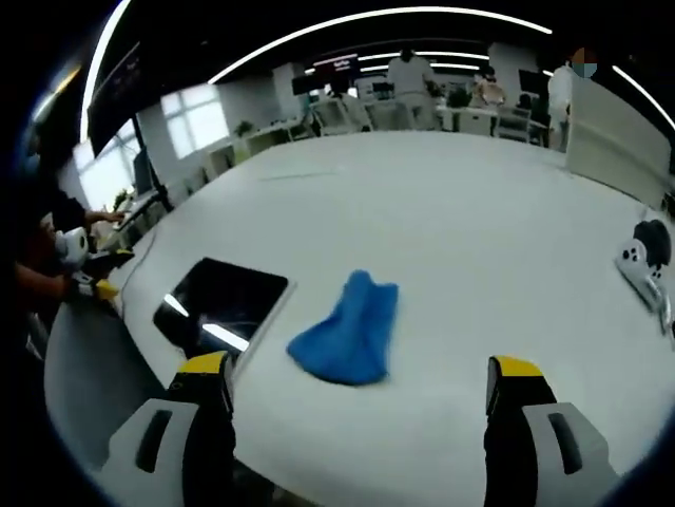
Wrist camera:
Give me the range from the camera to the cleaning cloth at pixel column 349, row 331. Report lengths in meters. 0.190 meters
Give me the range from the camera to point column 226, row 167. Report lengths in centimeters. 396.5 centimeters
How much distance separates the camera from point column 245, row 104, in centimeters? 425.4 centimeters
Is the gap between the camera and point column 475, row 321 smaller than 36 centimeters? yes
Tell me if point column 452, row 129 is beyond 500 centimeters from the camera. no
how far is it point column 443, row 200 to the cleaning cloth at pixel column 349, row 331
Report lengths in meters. 0.298 meters
